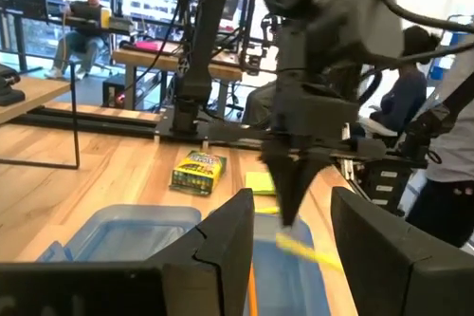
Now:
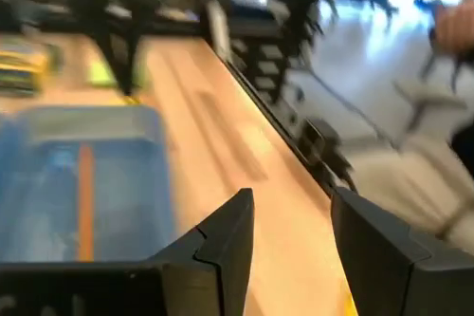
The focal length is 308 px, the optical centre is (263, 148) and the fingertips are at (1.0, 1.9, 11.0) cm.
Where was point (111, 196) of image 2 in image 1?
[268, 293]
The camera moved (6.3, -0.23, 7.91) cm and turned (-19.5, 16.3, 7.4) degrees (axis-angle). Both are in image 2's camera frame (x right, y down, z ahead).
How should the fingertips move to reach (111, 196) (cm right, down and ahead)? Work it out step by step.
In image 1: (268, 293)
Lens distortion: small
Without the rotation = (268, 293) rotated by (19.5, -16.3, -7.4) degrees = (193, 185)
Parallax in x = 193 - 111 = 82 px
Pixels from centre = 193 - 263 = -70 px
Depth = (focal length * move right - pixels from centre * move ahead) / parallax = (308 * 6.3 - (-70) * 7.91) / 82 = (1940.4 - (-553.7)) / 82 = 2494.1 / 82 = 30.4 cm
Right of the camera: about -15.2 cm
Down from the camera: about 4.9 cm
Offset = (right, down, depth) - fingertips = (-15.2, 4.9, 30.4) - (1.0, 1.9, 11.0) = (-16.2, 3.0, 19.4) cm
Between the fingers? no
